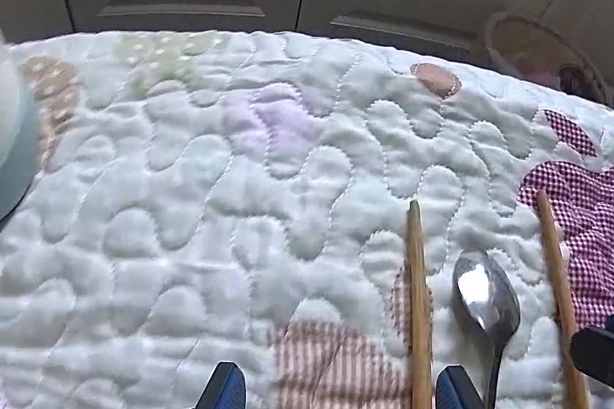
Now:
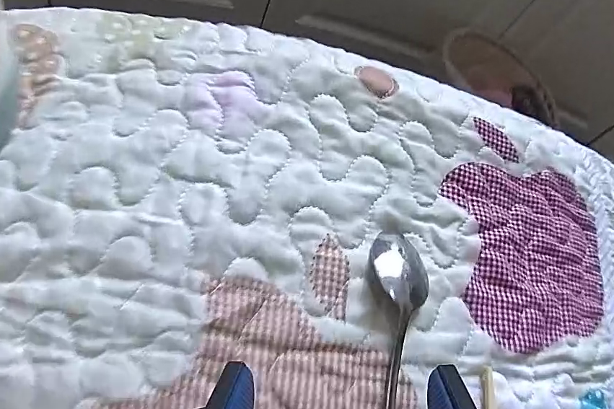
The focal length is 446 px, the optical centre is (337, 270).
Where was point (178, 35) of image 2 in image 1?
[208, 50]
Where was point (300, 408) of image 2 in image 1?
out of view
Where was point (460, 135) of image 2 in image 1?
[533, 131]
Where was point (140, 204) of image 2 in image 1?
[186, 248]
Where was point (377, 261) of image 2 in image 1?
[462, 286]
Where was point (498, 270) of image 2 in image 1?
[589, 279]
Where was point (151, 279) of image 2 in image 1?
[207, 334]
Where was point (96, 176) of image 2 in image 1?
[133, 220]
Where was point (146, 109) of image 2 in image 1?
[182, 137]
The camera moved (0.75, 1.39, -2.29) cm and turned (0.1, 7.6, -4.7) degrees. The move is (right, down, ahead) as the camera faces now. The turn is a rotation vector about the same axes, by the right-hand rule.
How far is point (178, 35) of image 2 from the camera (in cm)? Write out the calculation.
In image 1: (208, 50)
Lens distortion: too large to triangulate
Estimated depth ≈ 19.8 cm
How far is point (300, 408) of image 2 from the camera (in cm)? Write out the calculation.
In image 1: out of view, so can't triangulate
Estimated depth ≈ 16.6 cm
